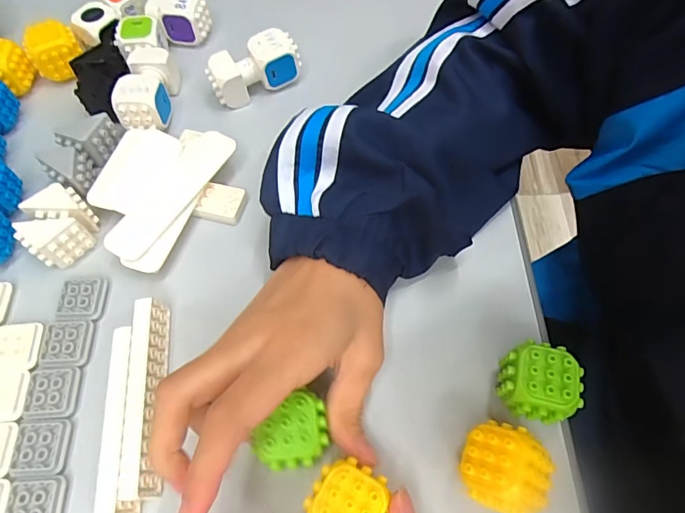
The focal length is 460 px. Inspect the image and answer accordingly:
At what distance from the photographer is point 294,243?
0.25 meters

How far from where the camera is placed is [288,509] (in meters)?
0.24

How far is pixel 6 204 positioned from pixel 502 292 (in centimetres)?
32.7

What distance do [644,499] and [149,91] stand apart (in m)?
0.39

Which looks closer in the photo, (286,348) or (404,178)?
(286,348)

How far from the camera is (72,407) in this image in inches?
10.05

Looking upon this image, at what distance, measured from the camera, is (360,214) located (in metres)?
0.25

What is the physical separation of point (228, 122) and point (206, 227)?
0.09m

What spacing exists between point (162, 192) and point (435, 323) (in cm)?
19.6

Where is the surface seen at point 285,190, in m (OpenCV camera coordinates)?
(-0.033, -0.038, 0.267)

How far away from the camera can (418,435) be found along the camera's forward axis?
0.25 m

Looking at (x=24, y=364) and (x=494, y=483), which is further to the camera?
(x=24, y=364)

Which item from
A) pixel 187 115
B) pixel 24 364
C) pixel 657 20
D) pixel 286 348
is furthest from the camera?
pixel 187 115

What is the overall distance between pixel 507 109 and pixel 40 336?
0.32 m

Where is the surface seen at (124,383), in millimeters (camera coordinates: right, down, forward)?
(-114, 66, 242)

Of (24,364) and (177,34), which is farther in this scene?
(177,34)

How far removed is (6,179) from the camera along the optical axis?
0.30 meters

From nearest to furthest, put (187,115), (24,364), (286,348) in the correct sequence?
(286,348)
(24,364)
(187,115)

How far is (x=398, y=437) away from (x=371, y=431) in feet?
0.05

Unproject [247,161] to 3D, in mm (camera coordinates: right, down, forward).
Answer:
(-69, -69, 334)

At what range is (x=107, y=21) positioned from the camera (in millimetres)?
363

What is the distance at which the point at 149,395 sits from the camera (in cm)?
24.5

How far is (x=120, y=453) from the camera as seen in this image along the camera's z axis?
0.23m
